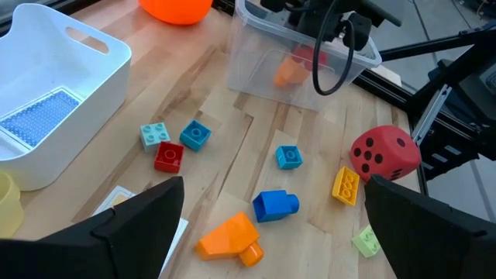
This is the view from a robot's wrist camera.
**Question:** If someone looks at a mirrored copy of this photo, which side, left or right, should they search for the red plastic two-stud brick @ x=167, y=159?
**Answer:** right

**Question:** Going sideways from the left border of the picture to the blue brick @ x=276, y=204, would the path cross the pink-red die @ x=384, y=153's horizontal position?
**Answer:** no

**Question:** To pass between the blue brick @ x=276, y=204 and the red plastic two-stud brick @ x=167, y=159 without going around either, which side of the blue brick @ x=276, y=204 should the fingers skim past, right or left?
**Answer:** left

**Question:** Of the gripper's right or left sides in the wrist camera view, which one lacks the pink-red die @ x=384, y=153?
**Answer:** left

